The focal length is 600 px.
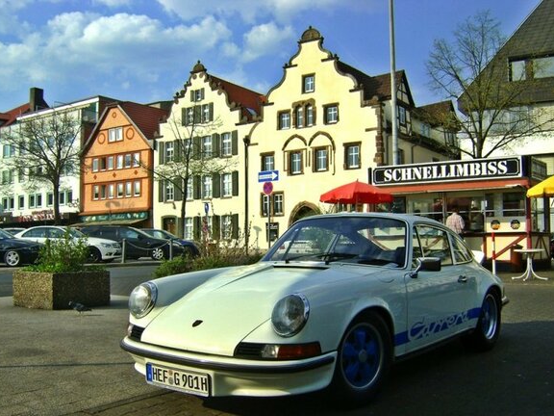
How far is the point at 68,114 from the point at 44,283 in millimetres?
53704

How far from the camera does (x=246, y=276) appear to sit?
4.91m

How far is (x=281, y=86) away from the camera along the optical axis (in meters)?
43.9

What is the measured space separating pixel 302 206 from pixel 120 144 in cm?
2156

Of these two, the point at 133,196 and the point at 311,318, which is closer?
the point at 311,318

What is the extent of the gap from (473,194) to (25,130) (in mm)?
43896

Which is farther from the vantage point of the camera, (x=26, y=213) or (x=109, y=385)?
(x=26, y=213)

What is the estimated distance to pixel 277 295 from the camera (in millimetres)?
4231

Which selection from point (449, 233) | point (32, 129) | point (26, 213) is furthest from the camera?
point (26, 213)

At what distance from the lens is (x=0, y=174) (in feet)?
221

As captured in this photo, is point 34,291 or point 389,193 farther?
point 389,193

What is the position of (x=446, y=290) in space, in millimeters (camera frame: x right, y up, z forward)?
(1591, -771, 5551)

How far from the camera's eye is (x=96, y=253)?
22.5 m

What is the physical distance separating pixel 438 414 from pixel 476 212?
50.6 ft

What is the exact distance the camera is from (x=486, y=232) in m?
18.2

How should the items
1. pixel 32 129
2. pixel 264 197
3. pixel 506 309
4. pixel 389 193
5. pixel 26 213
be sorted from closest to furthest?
pixel 506 309, pixel 389 193, pixel 264 197, pixel 32 129, pixel 26 213

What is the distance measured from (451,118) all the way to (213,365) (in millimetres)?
27710

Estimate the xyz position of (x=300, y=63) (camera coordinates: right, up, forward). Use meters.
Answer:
(1.72, 10.55, 43.35)

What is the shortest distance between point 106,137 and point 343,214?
53310 mm

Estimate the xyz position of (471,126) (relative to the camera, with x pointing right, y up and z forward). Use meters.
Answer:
(10.41, 4.34, 31.63)

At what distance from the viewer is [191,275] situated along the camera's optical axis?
5.44 m

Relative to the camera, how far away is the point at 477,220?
1869 cm

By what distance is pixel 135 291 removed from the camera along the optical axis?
16.2ft
